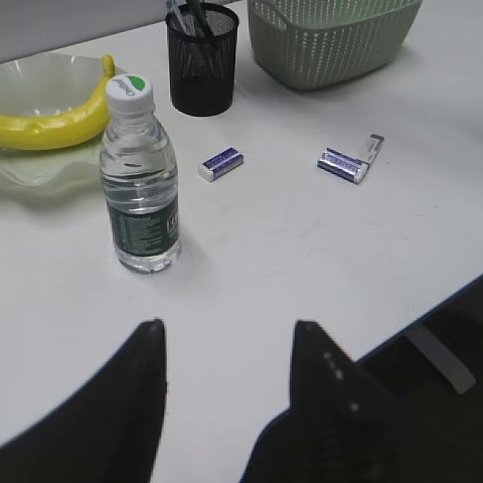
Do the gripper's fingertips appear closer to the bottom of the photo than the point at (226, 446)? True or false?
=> False.
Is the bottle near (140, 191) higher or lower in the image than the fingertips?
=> The bottle near (140, 191) is higher in the image.
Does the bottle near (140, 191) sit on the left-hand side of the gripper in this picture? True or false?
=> true
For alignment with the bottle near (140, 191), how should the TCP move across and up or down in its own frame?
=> Go 61 mm to the left and 34 mm down.
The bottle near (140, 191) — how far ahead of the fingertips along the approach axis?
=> I'd say 250 mm.
